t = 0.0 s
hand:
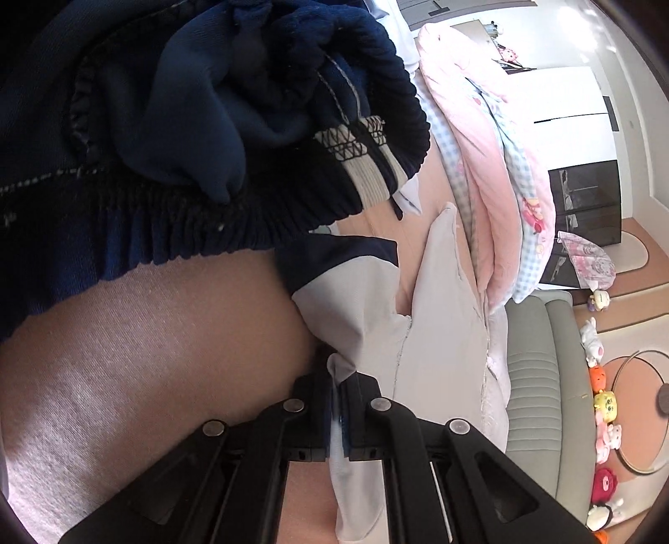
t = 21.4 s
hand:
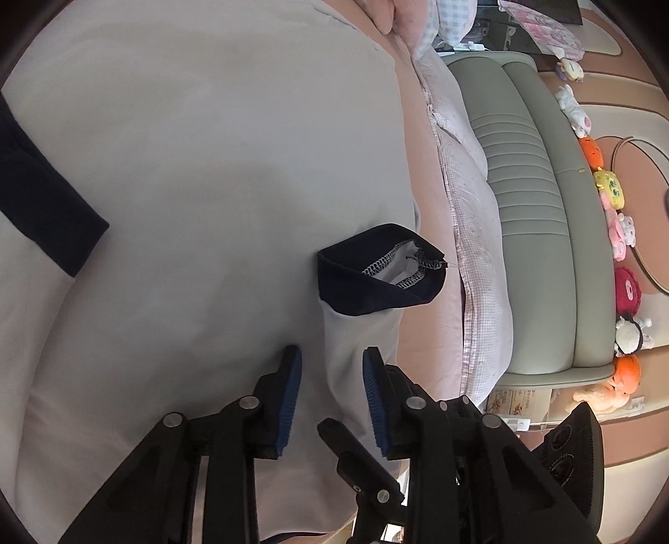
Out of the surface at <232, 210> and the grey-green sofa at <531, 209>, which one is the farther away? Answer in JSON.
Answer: {"result": "grey-green sofa at <531, 209>"}
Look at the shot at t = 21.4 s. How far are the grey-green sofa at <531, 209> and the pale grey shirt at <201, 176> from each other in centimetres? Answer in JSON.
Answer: {"result_cm": 98.5}
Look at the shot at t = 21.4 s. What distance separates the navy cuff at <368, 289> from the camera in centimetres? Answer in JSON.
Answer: {"result_cm": 11.6}
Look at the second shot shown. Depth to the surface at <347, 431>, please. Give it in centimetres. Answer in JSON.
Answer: {"result_cm": 11.2}
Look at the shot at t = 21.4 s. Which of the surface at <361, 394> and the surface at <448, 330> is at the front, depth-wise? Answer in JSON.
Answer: {"result": "surface at <361, 394>"}
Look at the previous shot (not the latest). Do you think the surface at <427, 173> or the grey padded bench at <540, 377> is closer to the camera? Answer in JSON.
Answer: {"result": "surface at <427, 173>"}
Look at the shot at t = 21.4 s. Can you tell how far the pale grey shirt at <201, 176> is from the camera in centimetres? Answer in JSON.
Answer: {"result_cm": 7.2}
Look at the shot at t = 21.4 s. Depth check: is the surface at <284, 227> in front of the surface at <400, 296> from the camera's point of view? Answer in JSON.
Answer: {"result": true}
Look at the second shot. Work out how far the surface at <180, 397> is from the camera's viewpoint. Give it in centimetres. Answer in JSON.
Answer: {"result_cm": 7.1}
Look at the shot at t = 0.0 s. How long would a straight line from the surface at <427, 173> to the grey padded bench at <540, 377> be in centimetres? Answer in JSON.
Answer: {"result_cm": 118.3}
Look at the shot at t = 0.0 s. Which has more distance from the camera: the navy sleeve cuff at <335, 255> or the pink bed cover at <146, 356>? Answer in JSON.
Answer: {"result": "navy sleeve cuff"}
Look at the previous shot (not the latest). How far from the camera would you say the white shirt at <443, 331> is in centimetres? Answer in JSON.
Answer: {"result_cm": 26.4}
